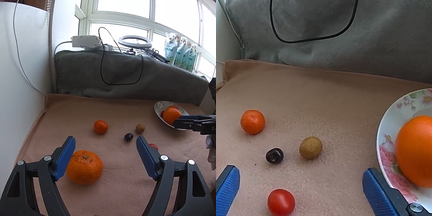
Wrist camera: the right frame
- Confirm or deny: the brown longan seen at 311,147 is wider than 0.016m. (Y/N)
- Y.
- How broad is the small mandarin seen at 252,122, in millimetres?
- Approximately 42mm.
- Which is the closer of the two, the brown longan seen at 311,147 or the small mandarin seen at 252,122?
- The brown longan.
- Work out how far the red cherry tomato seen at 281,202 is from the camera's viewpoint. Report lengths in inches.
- Approximately 7.2in.
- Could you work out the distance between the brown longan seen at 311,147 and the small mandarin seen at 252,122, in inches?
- Approximately 4.4in.
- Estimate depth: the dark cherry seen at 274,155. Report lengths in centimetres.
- Approximately 24.1cm.
